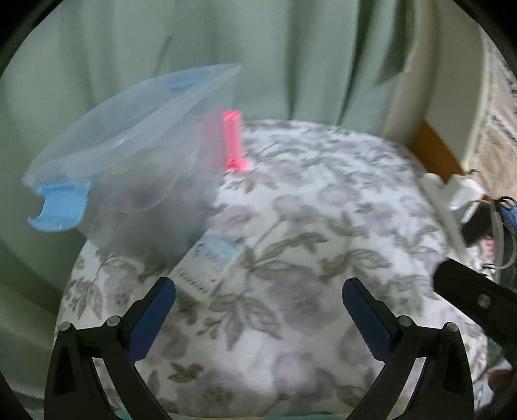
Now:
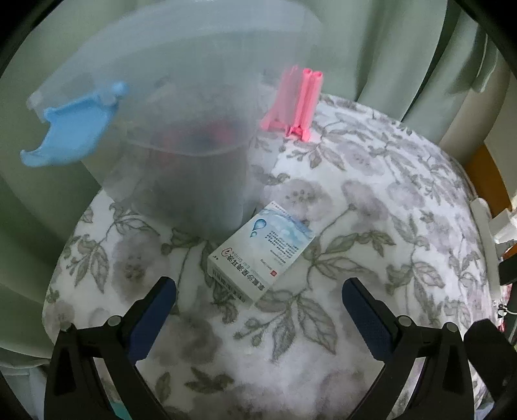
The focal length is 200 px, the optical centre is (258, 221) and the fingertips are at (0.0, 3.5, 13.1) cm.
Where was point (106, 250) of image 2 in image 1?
[98, 286]
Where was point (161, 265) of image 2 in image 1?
[139, 290]
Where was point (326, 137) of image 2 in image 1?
[261, 162]
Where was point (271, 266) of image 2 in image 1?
[210, 276]
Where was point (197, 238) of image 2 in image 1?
[163, 266]
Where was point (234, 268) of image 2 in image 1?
[185, 282]
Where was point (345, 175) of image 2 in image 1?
[276, 192]
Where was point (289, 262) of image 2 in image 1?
[223, 271]
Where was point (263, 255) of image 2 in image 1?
[204, 269]
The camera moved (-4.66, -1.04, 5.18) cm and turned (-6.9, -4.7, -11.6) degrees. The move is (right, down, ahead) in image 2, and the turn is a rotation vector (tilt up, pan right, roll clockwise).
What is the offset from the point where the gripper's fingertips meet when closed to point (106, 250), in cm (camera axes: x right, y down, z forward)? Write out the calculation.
Match in image 1: (98, 286)
Lens distortion: too large to triangulate
Depth by eye ≈ 16.4 cm
Right of the camera ≈ -16.1 cm
Down from the camera ≈ 3.0 cm
From the fingertips = (right, down, depth) − fingertips = (-16.1, 3.0, 16.4) − (0.0, 3.5, 13.1) = (-16.1, -0.5, 3.3) cm
Is that point where the fingertips would close? no
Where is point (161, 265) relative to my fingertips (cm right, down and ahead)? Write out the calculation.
Match in image 1: (139, 290)
Lens distortion: too large to triangulate
Depth by eye ≈ 16.1 cm
Right of the camera ≈ -8.7 cm
Down from the camera ≈ 3.9 cm
From the fingertips = (right, down, depth) − fingertips = (-8.7, 3.9, 16.1) − (0.0, 3.5, 13.1) = (-8.7, 0.4, 3.0) cm
Is that point where the fingertips would close? no
